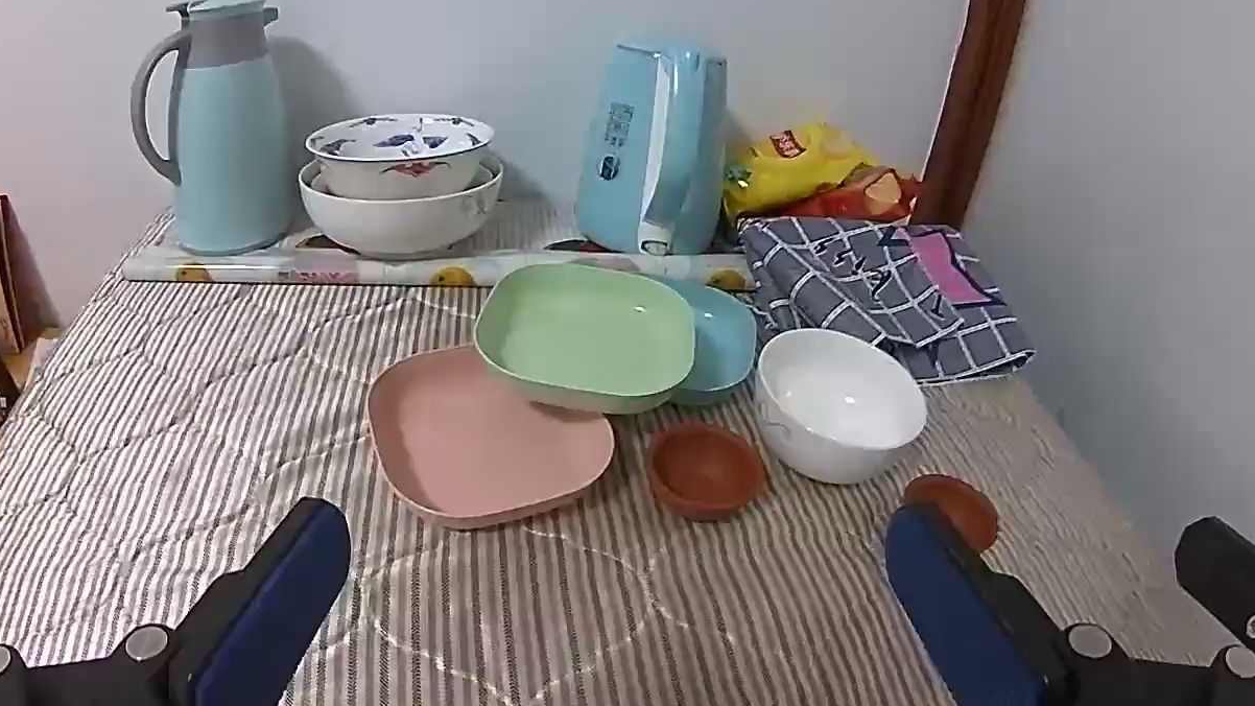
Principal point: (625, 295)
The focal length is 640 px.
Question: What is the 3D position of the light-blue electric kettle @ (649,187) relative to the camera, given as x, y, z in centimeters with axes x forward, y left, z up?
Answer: (56.9, -2.6, 12.1)

